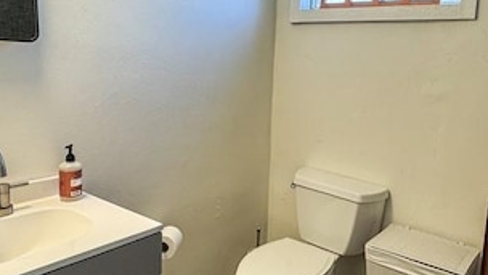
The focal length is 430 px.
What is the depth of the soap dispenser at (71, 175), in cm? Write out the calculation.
Endpoints: (70, 143), (70, 200)
Physical size ≈ 19.0 cm
Size in pixels = 200 − 143 = 57 px
Depth = focal length × physical size ÷ size in pixels = 430 × 19.0 ÷ 57 = 143.3 cm
